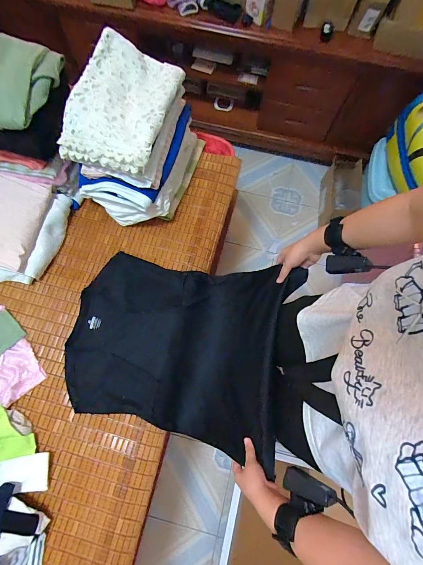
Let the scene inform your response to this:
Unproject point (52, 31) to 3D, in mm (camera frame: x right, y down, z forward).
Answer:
(-644, -1010, 1154)

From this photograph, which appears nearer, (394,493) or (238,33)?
(394,493)

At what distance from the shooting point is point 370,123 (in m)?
1.437

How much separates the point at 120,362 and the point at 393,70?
1.533 meters

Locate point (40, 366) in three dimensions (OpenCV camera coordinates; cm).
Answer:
(-45.1, 22.3, 71.1)

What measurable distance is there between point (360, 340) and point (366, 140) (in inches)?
63.08

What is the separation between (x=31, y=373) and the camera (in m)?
0.696

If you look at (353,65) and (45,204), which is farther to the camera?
(353,65)

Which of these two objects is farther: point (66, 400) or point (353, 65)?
point (353, 65)

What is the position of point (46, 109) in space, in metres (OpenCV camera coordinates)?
(-0.396, -0.412, 0.672)

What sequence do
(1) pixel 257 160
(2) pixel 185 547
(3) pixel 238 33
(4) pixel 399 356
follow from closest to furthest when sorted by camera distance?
(4) pixel 399 356, (2) pixel 185 547, (3) pixel 238 33, (1) pixel 257 160

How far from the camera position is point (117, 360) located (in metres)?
0.721

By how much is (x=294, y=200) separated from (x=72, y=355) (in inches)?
52.86

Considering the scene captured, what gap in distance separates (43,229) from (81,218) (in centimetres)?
12.3

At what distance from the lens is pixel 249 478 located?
0.466 m

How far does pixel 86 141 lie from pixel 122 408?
0.639 metres

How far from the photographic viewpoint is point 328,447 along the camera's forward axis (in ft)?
1.261

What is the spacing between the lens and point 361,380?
0.264 m

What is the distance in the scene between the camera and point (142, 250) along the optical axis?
2.671ft

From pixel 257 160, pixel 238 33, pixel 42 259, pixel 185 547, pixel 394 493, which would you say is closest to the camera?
pixel 394 493

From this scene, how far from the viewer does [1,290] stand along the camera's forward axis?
0.771 m

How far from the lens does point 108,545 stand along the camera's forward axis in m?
0.606

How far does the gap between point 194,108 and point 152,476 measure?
5.373 feet
